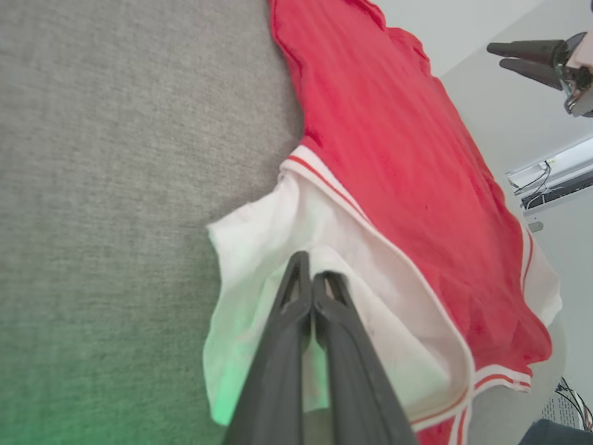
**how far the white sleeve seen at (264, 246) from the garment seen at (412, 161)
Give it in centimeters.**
14.5 centimeters.

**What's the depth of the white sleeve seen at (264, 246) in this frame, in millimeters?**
109 millimeters.

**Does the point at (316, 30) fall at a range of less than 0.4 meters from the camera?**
Yes.

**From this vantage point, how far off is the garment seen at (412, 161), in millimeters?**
208 millimeters.

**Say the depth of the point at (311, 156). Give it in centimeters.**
13.2 centimeters.

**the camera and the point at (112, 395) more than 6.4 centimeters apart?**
Yes.

